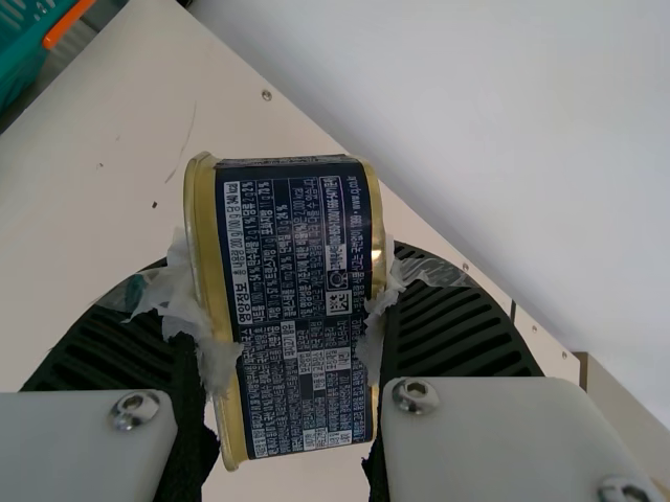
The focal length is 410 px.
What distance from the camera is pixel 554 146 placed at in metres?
0.511

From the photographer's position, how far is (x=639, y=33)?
380mm

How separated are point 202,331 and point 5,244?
337 mm

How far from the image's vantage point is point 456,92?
50.0 cm

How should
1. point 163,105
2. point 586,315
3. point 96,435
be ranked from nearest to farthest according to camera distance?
1. point 96,435
2. point 163,105
3. point 586,315

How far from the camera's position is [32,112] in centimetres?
36.1

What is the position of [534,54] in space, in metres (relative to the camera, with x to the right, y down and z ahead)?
(0.211, -0.201, 0.429)

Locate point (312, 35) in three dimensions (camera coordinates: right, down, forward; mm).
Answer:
(-28, -259, 503)

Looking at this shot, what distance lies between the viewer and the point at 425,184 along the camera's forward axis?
2.143ft

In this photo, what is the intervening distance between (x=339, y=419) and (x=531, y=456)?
66 mm

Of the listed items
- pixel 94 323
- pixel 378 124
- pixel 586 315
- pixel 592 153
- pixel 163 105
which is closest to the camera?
pixel 94 323

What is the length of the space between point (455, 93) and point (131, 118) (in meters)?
0.372

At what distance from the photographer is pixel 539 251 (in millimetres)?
688

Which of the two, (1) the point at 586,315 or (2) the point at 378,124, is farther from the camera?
(1) the point at 586,315

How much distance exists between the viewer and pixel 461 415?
2.58 inches

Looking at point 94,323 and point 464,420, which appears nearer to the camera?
point 464,420

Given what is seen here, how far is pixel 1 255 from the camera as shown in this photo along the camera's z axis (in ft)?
1.083

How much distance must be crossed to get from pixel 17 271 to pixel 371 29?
0.432 metres

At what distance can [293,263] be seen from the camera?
10.2 cm

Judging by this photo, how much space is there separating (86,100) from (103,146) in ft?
0.152

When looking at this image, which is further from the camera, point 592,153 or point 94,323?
point 592,153

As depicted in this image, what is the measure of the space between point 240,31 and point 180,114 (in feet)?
0.547

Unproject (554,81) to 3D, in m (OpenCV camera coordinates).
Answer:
(0.240, -0.179, 0.443)
